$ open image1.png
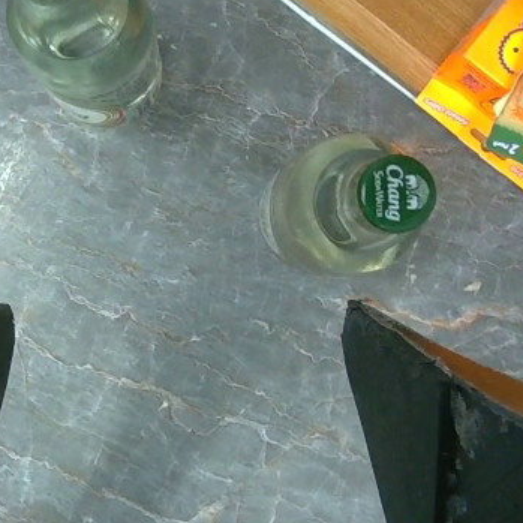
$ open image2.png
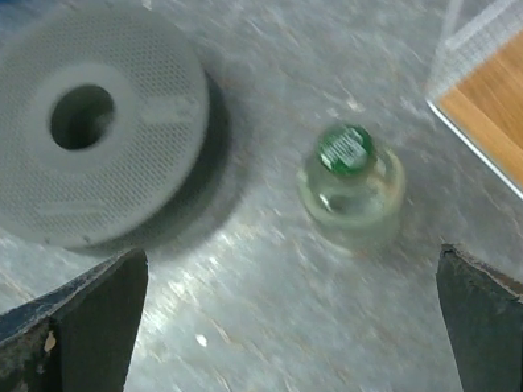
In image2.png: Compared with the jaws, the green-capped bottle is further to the right in the image.
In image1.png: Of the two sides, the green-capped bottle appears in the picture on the left.
